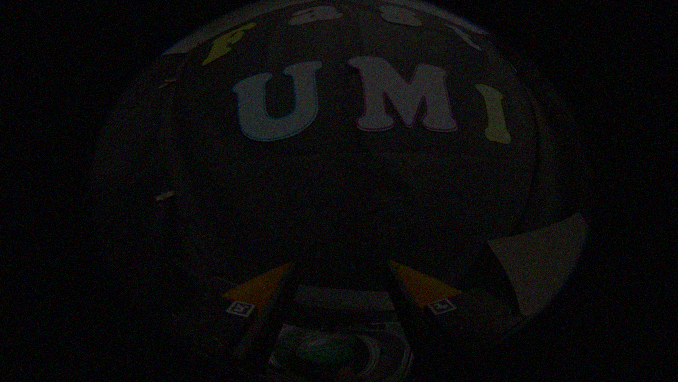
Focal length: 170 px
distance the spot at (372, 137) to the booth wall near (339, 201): 26 cm.
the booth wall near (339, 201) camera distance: 59 cm.
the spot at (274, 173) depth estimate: 56 cm.
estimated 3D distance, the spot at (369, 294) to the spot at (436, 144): 54 cm.
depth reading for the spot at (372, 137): 50 cm.
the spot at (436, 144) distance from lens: 49 cm.
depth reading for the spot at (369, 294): 30 cm.
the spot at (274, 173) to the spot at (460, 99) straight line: 74 cm.
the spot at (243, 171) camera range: 55 cm.
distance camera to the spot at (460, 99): 41 cm.
